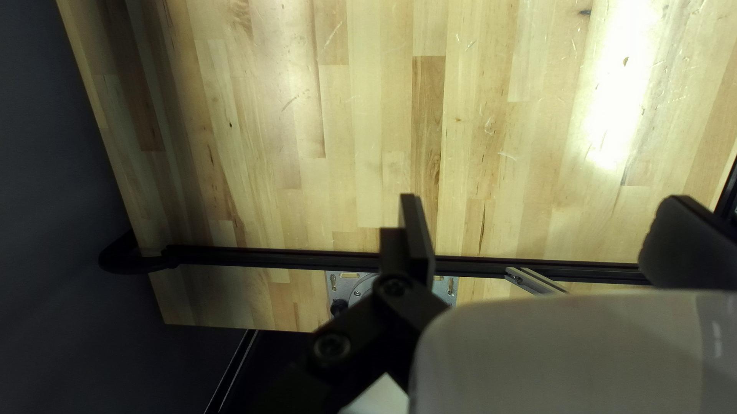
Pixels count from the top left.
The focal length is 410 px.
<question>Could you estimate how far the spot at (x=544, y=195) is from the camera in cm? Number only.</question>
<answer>50.0</answer>
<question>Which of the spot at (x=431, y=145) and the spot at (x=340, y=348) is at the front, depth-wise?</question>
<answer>spot at (x=340, y=348)</answer>
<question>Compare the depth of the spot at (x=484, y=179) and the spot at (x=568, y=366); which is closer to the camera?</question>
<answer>spot at (x=568, y=366)</answer>
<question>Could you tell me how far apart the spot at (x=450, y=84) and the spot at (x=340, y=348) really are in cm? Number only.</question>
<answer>41.2</answer>
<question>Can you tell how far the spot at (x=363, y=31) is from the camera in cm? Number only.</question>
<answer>43.8</answer>
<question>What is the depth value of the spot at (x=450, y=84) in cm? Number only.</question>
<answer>45.3</answer>
